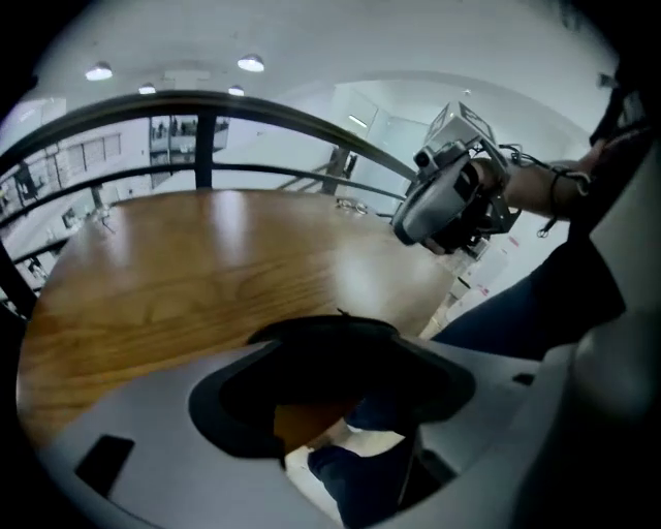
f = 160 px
[request] I'd like the distance from the camera to the spot at pixel (360, 214).
a) 10.8 inches
b) 23.3 inches
[reply] b) 23.3 inches
[request] I'd like to know the distance between the spot at pixel (316, 277) and the spot at pixel (341, 208).
a) 8.1 inches
b) 15.7 inches
c) 4.2 inches
d) 2.2 inches
[reply] b) 15.7 inches
[request] How far away from the viewer does the spot at pixel (341, 208) sit?
a) 39.1 inches
b) 22.5 inches
c) 68.2 inches
[reply] b) 22.5 inches
[request] How far back from the lens is the spot at pixel (291, 214)?
a) 15.6 inches
b) 38.4 inches
c) 24.5 inches
[reply] a) 15.6 inches
[request] which one is more distant the spot at pixel (316, 277) or the spot at pixel (428, 152)
a) the spot at pixel (428, 152)
b) the spot at pixel (316, 277)
[reply] b) the spot at pixel (316, 277)
[request] Which is nearer to the camera, would you say: the spot at pixel (420, 265) or the spot at pixel (269, 239)?
a) the spot at pixel (420, 265)
b) the spot at pixel (269, 239)
[reply] b) the spot at pixel (269, 239)
